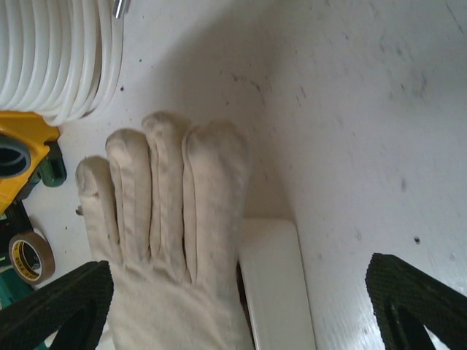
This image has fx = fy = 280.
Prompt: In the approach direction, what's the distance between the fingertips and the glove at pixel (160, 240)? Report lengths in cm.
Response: 5.5 cm or so.

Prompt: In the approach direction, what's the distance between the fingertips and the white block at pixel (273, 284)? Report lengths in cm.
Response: 4.4 cm or so.

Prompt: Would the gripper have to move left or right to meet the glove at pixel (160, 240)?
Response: Left, I think.

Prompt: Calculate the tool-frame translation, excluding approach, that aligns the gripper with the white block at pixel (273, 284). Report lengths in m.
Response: You'd move 0.022 m right and 0.056 m down.

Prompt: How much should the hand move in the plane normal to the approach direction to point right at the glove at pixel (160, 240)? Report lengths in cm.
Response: Shift 4.2 cm left and 3.3 cm down.

